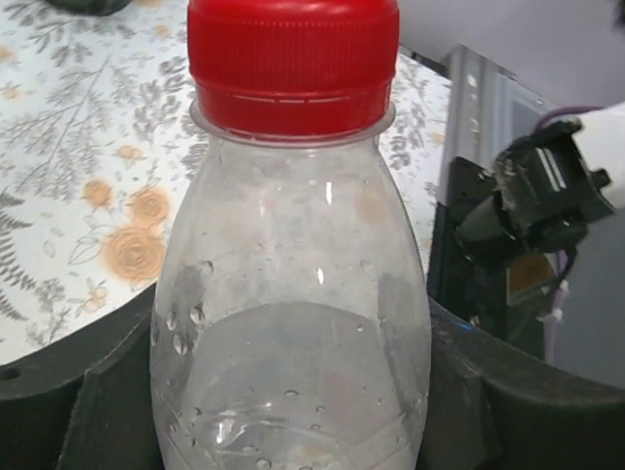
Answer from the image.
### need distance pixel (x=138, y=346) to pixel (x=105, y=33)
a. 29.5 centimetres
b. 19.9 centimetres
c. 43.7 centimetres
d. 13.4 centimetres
c

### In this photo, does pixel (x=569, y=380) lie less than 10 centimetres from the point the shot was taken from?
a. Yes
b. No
a

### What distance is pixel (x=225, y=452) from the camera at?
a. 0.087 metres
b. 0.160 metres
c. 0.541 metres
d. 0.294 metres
a

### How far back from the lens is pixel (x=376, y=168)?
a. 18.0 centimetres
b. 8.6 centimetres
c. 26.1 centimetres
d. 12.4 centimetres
b

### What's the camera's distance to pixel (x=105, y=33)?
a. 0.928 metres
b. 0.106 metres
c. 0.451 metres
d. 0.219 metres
c

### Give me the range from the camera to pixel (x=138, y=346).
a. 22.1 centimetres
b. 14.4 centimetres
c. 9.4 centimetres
c

